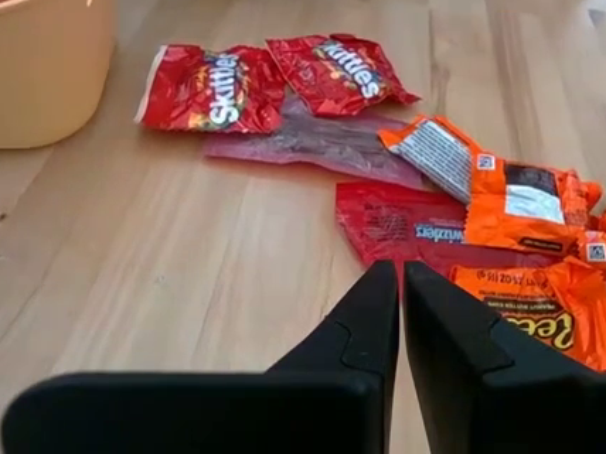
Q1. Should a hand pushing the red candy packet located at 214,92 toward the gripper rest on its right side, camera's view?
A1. no

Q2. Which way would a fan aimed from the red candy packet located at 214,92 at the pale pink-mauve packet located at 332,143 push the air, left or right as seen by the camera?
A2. right

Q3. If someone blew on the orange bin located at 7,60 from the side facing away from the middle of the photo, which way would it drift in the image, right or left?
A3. right

